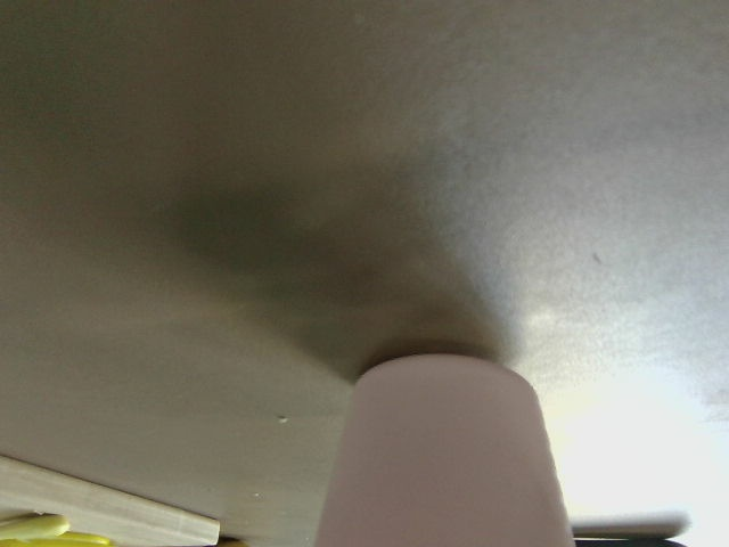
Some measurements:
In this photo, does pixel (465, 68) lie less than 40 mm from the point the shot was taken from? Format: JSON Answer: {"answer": false}
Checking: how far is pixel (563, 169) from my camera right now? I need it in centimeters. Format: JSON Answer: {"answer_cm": 9.1}
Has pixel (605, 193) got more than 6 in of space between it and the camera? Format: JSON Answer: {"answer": false}
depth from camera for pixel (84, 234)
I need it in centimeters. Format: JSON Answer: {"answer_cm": 10.9}
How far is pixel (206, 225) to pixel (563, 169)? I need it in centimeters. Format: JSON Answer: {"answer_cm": 6.8}
